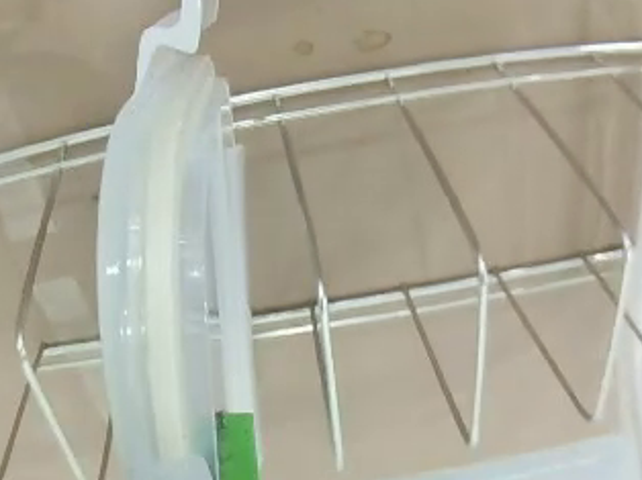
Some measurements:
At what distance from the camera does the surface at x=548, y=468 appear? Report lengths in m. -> 1.470 meters.
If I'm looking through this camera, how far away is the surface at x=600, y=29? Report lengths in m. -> 0.242 meters.
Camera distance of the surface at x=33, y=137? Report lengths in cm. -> 23.8 centimeters.
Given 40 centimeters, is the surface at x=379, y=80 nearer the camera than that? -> Yep.
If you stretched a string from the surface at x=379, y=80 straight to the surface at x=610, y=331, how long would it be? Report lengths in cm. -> 16.3 centimeters.
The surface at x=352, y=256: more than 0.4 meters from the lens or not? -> Nope.
